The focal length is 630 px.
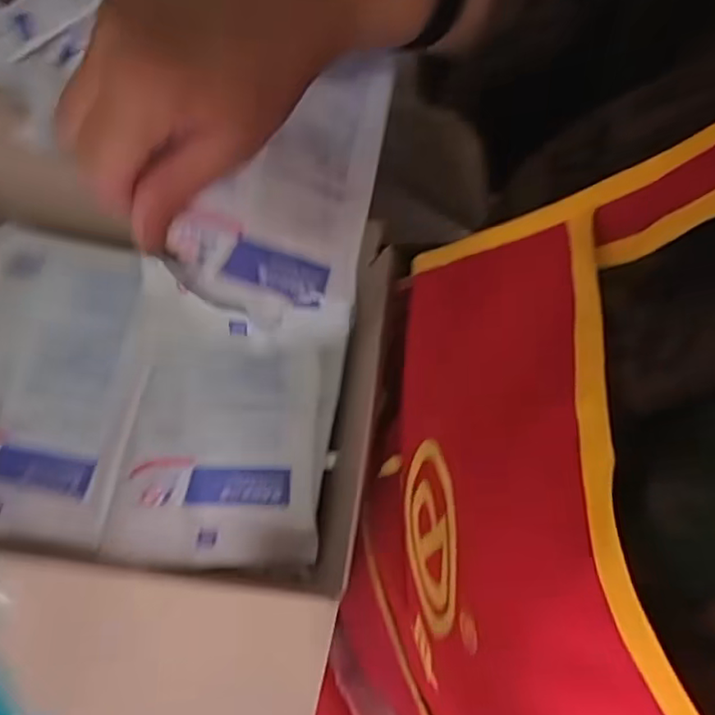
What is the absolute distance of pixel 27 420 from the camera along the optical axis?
0.379 metres

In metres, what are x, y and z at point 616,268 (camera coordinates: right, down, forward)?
(0.091, -0.031, 0.221)

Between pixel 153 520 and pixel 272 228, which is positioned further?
pixel 153 520

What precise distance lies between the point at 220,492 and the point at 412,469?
0.125 meters

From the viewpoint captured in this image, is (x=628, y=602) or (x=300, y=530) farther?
(x=300, y=530)

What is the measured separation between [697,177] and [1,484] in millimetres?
381

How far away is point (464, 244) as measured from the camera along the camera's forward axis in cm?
28.2

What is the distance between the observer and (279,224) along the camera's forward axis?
0.319m

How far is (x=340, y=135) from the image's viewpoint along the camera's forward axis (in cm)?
33.1

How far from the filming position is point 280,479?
37.4 cm

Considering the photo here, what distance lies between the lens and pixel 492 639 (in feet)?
0.697

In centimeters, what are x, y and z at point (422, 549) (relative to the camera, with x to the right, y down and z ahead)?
(3.0, 8.9, 29.0)

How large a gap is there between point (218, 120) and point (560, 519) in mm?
194

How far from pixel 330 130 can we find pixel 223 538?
0.235 m

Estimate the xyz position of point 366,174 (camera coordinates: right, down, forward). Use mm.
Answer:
(5, -100, 341)

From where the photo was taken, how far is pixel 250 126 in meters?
0.258

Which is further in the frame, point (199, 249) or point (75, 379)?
point (75, 379)

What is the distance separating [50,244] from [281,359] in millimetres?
172

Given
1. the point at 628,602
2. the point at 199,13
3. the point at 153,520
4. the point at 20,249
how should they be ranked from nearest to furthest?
1. the point at 628,602
2. the point at 199,13
3. the point at 153,520
4. the point at 20,249

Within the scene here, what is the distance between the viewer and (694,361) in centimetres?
17.6

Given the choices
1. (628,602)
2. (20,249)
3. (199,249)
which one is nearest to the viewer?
(628,602)

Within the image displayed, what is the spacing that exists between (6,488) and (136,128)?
23.9 cm

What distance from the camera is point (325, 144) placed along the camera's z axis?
1.074 ft
